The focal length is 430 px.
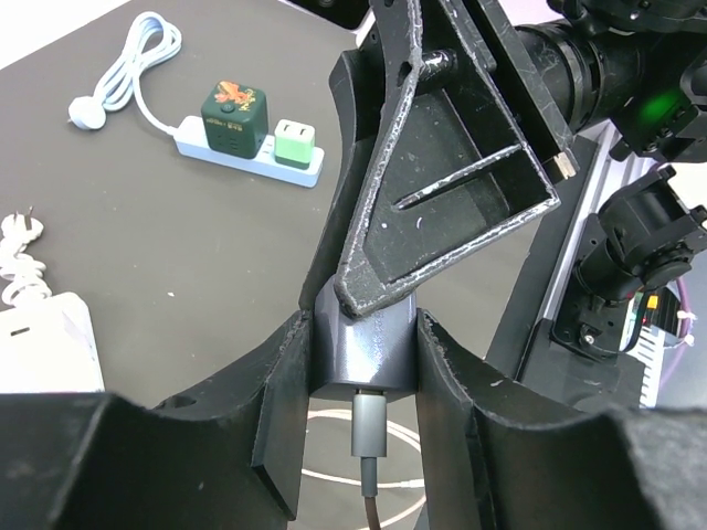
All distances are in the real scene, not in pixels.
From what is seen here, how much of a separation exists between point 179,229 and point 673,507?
49.2cm

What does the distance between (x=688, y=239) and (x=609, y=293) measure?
0.107 m

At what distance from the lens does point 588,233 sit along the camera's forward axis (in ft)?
1.728

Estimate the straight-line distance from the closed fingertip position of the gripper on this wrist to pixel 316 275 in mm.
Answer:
23

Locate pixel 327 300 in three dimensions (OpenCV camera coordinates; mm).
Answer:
(-10, 11, 134)

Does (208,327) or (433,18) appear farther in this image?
(208,327)

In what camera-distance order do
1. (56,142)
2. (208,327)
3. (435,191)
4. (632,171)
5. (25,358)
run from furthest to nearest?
(632,171) > (56,142) > (208,327) > (25,358) > (435,191)

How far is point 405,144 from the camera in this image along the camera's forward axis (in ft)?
0.475

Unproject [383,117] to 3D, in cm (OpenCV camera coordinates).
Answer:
(0.8, -5.1, 14.7)

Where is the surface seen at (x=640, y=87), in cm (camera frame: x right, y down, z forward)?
(14.3, -9.1, 21.8)

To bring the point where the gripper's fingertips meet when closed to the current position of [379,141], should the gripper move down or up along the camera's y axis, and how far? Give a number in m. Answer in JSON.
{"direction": "up", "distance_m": 0.060}

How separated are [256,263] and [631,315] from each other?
16.30 inches

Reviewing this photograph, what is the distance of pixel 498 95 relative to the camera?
0.472 feet

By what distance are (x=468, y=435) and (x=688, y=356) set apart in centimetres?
53.3

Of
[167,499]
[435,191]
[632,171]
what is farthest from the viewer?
[632,171]

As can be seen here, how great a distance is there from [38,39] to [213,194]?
0.365 metres

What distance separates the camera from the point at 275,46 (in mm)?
659

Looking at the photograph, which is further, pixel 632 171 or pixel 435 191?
pixel 632 171

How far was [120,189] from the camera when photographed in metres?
0.484

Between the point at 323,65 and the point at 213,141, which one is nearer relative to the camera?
the point at 213,141

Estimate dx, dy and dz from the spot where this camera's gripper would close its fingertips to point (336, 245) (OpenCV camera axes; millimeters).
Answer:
(-9, -26, 6)

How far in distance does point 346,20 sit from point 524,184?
131 millimetres

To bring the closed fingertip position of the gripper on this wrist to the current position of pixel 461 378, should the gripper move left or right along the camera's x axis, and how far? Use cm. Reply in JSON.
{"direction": "right", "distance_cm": 2.0}

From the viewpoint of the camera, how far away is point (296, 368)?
11.2 centimetres

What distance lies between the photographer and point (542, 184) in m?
0.143

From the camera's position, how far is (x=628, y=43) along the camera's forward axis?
0.667ft

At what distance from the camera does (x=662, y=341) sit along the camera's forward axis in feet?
1.534
